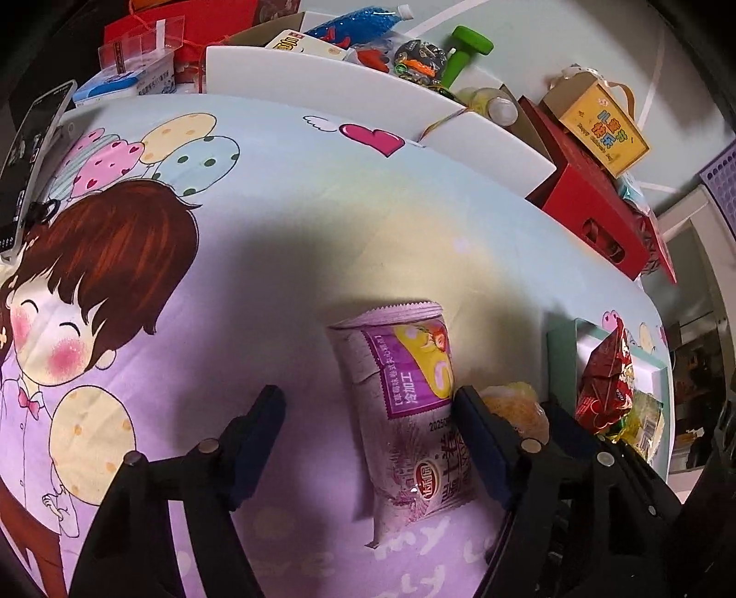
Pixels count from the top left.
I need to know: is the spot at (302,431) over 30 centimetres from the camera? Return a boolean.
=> False
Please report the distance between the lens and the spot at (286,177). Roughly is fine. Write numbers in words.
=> Sixteen centimetres
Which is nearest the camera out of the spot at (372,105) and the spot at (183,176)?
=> The spot at (183,176)
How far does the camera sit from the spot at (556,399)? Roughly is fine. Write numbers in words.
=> Sixteen centimetres
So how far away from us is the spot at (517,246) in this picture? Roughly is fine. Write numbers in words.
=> Twenty-one centimetres
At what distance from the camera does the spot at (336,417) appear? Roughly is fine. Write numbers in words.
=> Twelve centimetres
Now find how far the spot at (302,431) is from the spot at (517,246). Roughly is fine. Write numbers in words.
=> Twenty-one centimetres
